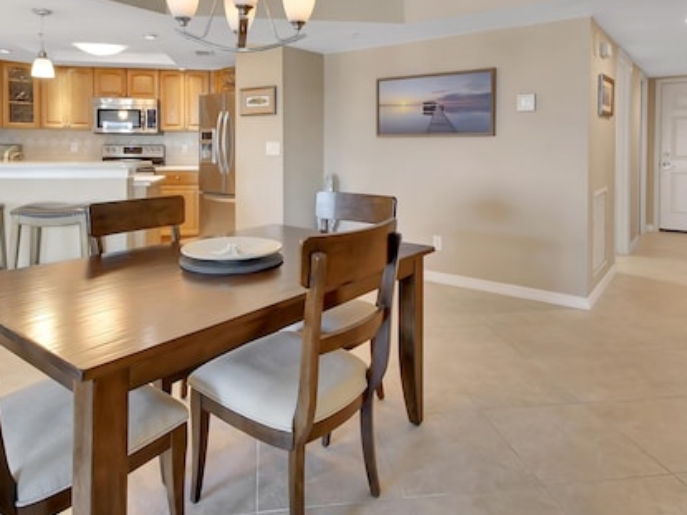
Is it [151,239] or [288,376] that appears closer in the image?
[288,376]

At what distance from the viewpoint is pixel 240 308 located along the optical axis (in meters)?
1.46

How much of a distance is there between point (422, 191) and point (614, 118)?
1867 mm

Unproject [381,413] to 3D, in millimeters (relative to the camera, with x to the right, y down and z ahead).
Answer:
(163, 666, 2458)

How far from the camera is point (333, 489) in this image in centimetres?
194

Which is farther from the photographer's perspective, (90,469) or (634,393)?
(634,393)

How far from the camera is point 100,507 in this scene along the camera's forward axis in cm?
120

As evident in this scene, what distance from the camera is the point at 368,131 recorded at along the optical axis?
5.14 metres

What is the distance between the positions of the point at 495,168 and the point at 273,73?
83.5 inches

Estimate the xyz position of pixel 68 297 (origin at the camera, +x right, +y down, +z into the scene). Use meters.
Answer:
(-0.76, 0.11, 1.56)

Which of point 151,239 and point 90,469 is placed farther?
point 151,239

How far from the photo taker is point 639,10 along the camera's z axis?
374 cm

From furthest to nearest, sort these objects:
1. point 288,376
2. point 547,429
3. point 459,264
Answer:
point 459,264
point 547,429
point 288,376

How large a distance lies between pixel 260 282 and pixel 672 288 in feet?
13.7

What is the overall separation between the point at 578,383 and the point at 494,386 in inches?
16.8

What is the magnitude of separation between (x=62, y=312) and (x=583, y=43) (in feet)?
12.5

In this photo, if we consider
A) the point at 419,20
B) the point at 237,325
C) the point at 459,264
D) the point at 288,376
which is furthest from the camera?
the point at 459,264

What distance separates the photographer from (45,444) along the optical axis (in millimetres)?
1320

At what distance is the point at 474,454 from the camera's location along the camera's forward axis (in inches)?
84.6

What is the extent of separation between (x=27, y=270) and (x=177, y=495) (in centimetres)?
88

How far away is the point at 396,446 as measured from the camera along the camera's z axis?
7.22 feet

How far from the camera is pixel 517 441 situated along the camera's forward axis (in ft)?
7.37

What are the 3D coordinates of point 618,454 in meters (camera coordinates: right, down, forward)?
(1.03, 0.73, 2.15)
